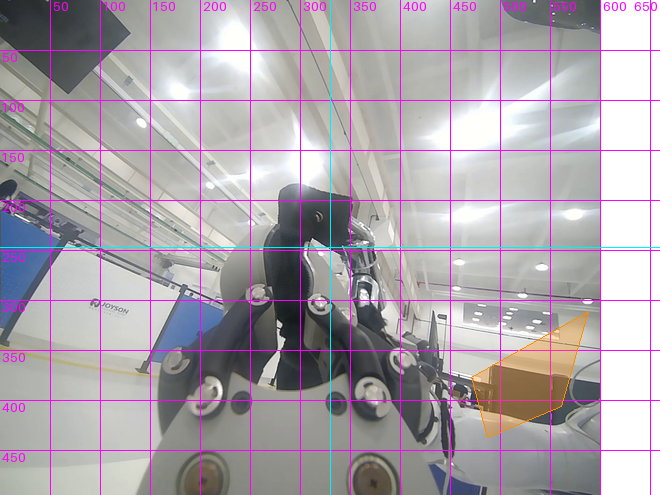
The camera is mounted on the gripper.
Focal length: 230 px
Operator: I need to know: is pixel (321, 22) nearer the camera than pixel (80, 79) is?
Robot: no
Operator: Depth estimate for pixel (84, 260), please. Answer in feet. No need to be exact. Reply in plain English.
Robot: Close to 7 ft.
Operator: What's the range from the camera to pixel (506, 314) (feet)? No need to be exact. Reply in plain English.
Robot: Looks like 22 ft.
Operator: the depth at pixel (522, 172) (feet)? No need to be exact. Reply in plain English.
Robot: Maybe 12 ft.
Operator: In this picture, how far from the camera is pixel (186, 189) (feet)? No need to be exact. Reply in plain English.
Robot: About 18 ft from the camera.
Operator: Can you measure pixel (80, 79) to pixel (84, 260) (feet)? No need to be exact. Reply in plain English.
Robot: My estimate is 6 ft.
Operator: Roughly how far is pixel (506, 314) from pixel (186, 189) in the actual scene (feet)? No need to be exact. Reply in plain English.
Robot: About 33 ft.
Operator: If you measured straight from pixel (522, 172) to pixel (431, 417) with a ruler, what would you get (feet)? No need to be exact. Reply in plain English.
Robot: Close to 18 ft.
